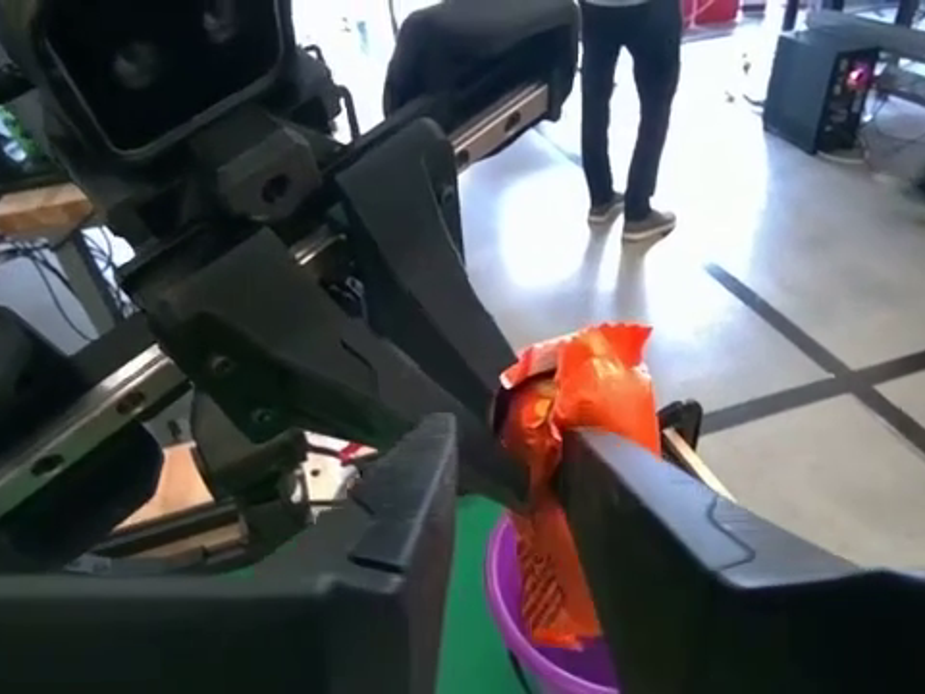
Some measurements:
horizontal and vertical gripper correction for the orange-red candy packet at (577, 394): 8 mm right / 11 mm up
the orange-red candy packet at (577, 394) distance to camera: 105 mm
